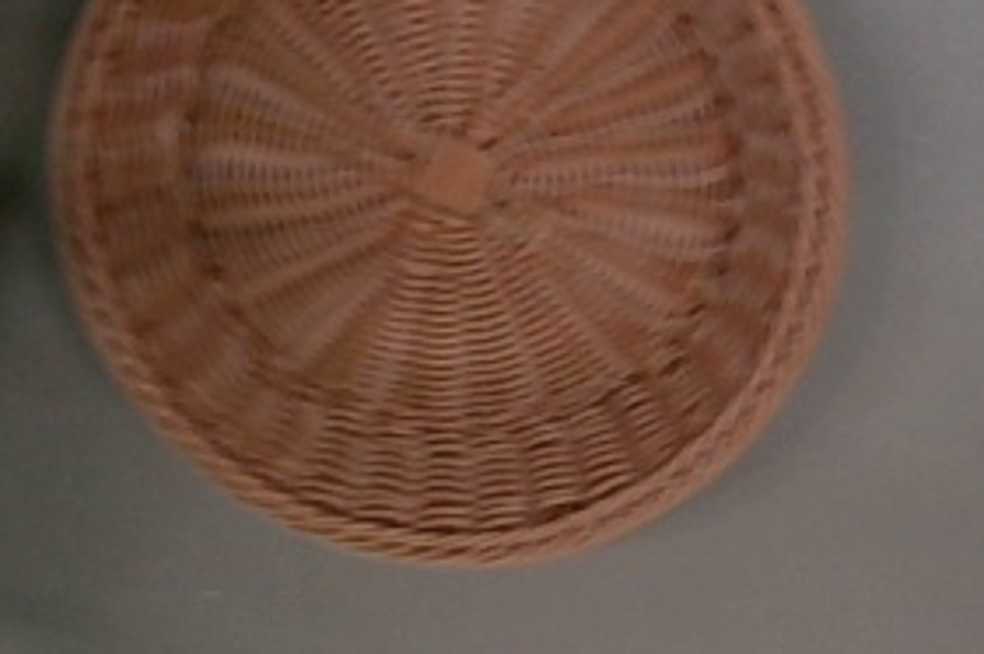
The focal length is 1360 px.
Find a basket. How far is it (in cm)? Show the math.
Position in the image: (456, 180)
Endpoints: (54, 180), (845, 180)
Size in pixels = 845 - 54 = 791 px
Physical size ≈ 28.9 cm
Depth = focal length · physical size / size in pixels = 1360 · 28.9 / 791 = 49.7 cm
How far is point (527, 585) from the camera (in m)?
0.585
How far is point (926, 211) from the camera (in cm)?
54.5
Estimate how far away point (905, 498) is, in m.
0.571
